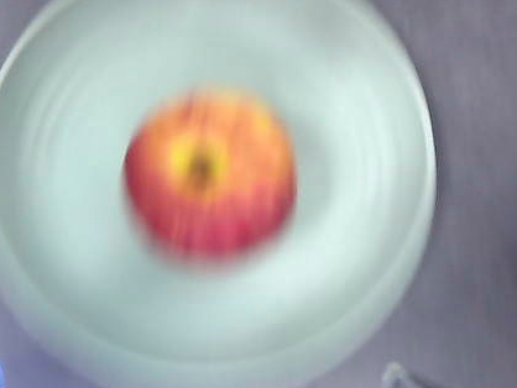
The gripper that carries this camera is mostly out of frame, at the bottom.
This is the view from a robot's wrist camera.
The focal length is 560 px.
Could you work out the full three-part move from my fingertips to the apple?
right 0.00 metres, then up 0.04 metres, then forward 0.08 metres
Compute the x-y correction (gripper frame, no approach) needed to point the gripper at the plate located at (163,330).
left 0.02 metres, then down 0.05 metres
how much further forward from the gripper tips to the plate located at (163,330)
0.12 metres
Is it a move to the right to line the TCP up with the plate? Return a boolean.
false
